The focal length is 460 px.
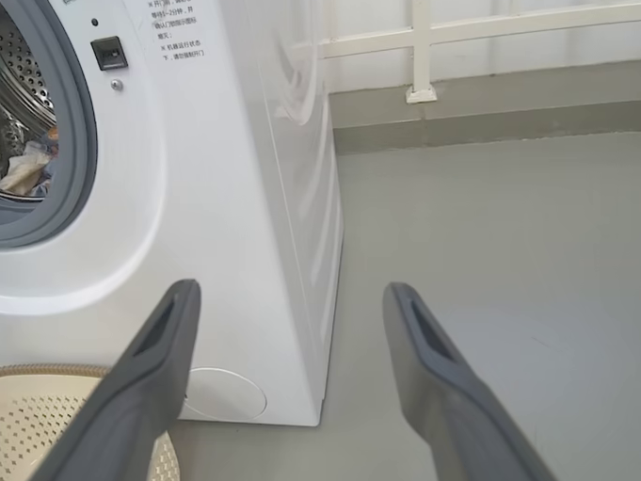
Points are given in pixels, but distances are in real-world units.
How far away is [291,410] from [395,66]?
88.8cm

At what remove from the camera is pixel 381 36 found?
103.5cm

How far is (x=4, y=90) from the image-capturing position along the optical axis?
0.636m

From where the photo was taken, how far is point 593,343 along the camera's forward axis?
0.616 meters

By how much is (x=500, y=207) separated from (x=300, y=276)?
0.570 m

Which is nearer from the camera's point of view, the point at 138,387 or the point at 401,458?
the point at 138,387

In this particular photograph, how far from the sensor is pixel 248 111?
0.316 metres

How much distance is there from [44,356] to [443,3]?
1.042 meters

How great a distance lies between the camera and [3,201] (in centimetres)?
47.3

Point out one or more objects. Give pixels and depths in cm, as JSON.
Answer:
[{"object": "low curb", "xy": [569, 106], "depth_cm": 103.5}, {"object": "white railing", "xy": [523, 21], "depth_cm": 103.3}, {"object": "machine", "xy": [289, 291], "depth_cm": 41.6}]

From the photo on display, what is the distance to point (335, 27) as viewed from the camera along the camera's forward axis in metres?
1.049

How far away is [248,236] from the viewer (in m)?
0.374

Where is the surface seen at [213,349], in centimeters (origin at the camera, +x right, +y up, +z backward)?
(-10.9, -11.2, -46.7)

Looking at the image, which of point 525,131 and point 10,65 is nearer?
point 10,65

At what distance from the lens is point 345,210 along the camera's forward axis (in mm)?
946

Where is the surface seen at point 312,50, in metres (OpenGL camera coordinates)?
(-0.010, 0.236, -0.563)

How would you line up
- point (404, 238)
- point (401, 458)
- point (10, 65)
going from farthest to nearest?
point (404, 238)
point (10, 65)
point (401, 458)

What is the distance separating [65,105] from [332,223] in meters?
0.422
